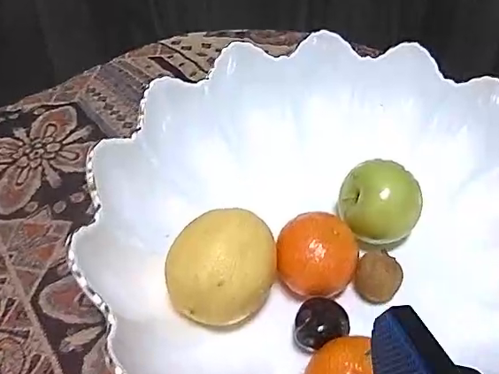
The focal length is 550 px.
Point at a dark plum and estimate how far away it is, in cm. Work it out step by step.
Pixel: (320, 324)
Opposite edges: (292, 335), (344, 309)
Size in the image = sqrt((344 - 292)**2 + (335 - 309)**2) = 58 px
Actual size ~ 2.8 cm
Distance from the camera = focal length * actual size / size in the image = 550 * 2.8 / 58 = 26.6 cm
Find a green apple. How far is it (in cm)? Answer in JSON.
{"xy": [380, 202], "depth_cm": 27.9}
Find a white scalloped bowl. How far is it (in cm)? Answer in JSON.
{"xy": [491, 129], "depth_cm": 30.3}
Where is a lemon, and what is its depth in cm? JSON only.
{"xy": [221, 268], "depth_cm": 24.8}
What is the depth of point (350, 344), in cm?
22.4
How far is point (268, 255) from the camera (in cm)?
26.0
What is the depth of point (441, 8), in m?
0.472
